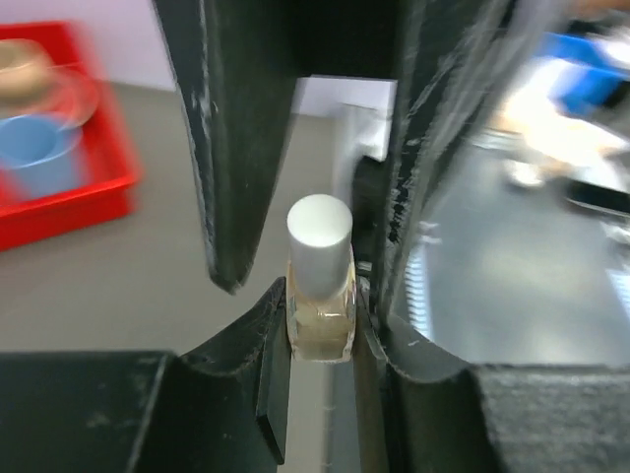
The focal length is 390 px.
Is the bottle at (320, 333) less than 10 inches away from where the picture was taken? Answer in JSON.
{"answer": true}
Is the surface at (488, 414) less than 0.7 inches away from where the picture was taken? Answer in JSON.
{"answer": false}
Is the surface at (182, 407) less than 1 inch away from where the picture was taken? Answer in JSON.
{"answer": false}
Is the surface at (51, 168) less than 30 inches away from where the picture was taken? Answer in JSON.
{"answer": true}
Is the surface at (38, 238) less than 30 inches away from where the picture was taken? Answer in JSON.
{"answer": true}
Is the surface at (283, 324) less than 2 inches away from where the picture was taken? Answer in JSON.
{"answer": false}
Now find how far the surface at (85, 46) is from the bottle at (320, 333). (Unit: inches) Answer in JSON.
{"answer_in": 31.8}
